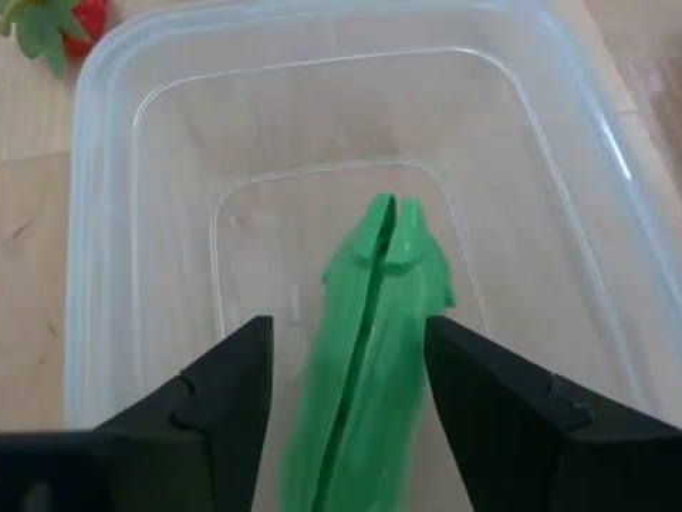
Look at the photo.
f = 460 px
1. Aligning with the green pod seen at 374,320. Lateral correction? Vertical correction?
5 mm to the right, 3 mm up.
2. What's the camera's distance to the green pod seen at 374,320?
~112 mm.
